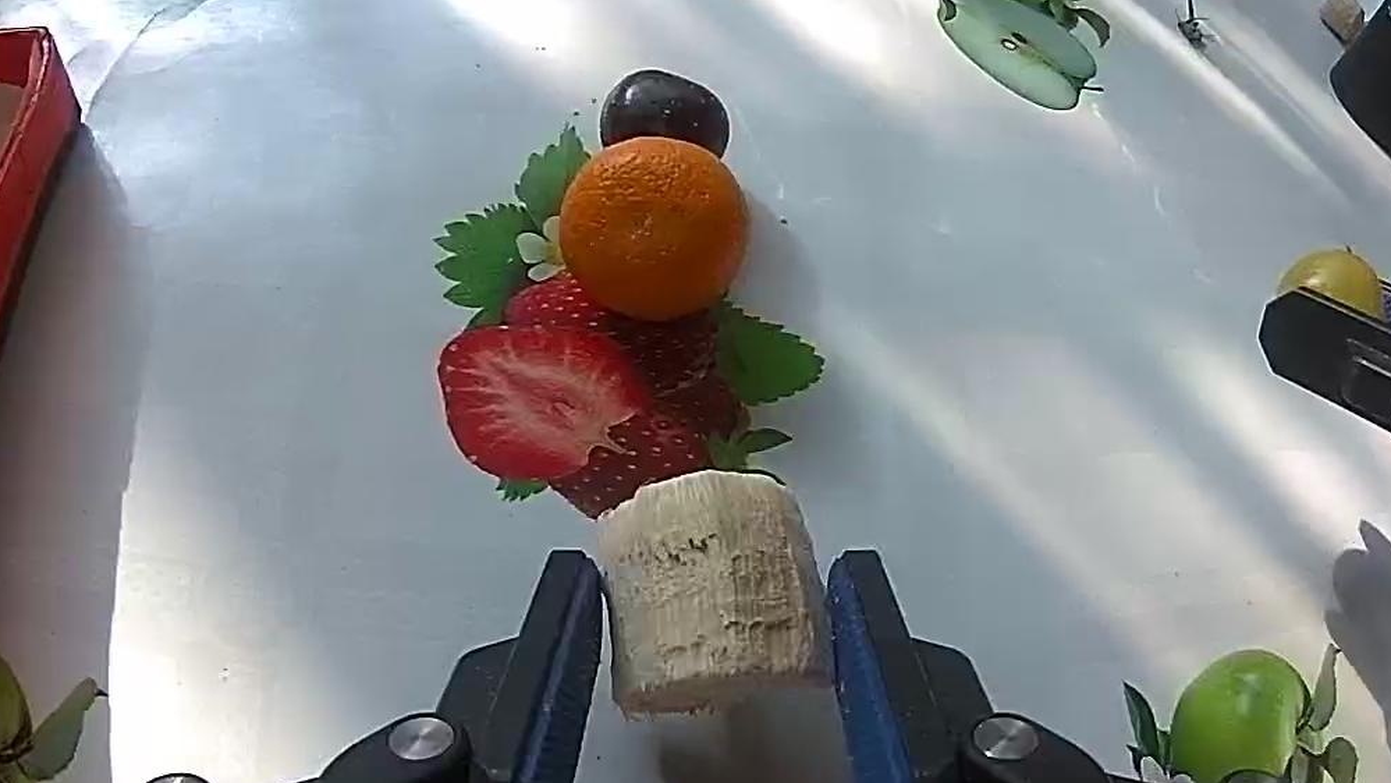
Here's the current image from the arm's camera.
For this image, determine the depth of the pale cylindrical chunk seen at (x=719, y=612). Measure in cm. 10.4cm, roughly.
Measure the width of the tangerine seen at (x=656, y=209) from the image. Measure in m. Roughly 0.034m.
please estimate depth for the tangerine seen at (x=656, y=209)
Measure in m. Its depth is about 0.152m.
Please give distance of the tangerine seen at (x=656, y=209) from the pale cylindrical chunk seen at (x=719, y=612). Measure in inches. I'd say 3.0in.
